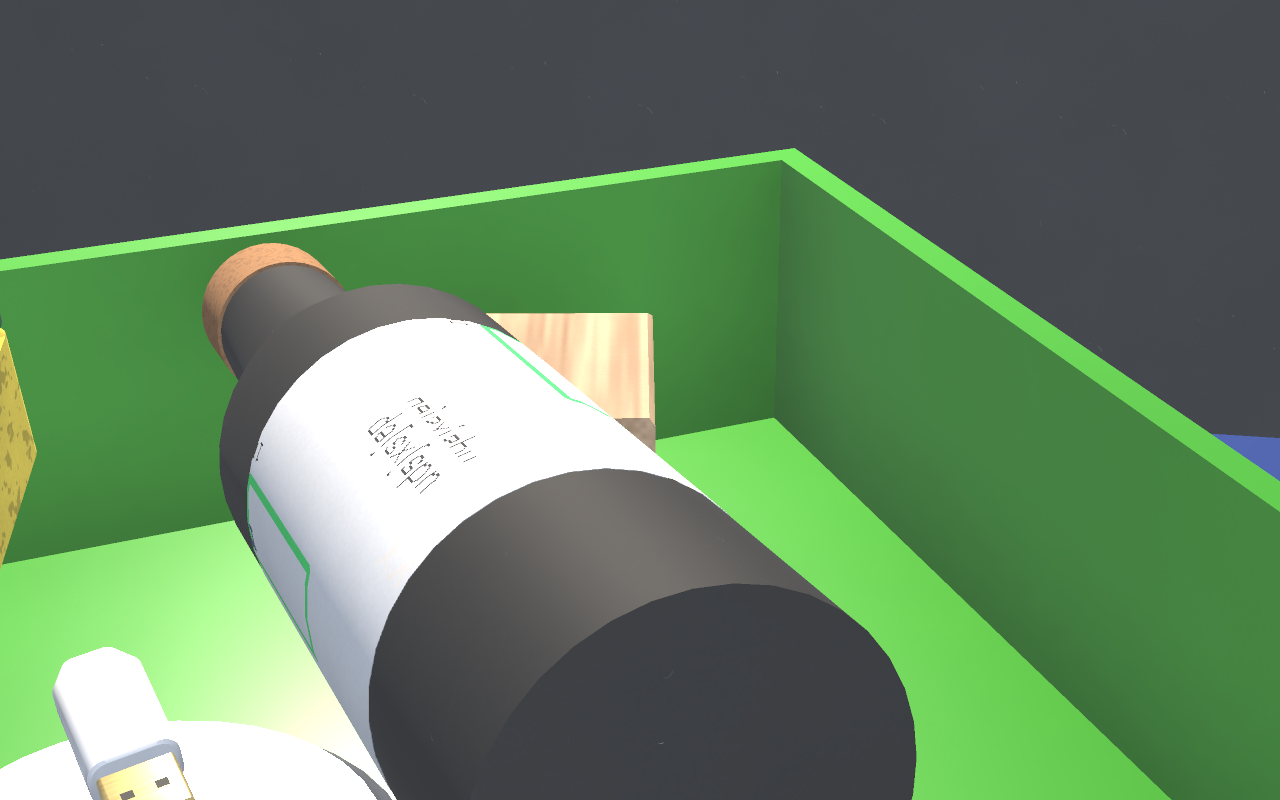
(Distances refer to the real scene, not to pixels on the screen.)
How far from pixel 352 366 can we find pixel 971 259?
48.5cm

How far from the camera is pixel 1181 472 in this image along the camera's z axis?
35.8 centimetres

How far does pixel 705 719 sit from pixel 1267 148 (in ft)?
1.832

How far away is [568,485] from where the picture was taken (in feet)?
0.850

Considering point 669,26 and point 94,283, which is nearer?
point 94,283

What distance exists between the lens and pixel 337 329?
13.04 inches

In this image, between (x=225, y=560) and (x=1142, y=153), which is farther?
(x=1142, y=153)

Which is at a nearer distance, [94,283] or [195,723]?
[195,723]

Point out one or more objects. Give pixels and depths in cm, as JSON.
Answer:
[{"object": "bottle", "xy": [522, 567], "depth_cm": 24.3}]

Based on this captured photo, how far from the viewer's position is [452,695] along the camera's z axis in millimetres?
236

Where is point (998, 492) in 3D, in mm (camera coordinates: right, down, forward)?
(76, 20, 421)

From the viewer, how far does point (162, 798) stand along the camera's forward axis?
0.313 metres

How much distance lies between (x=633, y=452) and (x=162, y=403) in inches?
8.33

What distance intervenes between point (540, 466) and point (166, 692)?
0.178 meters

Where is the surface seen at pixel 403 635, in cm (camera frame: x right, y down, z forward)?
(-3.0, 3.0, 25.3)

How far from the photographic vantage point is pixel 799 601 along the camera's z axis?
23.5 centimetres

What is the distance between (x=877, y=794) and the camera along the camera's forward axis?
0.248 meters

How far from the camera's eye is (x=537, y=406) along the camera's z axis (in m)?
0.288
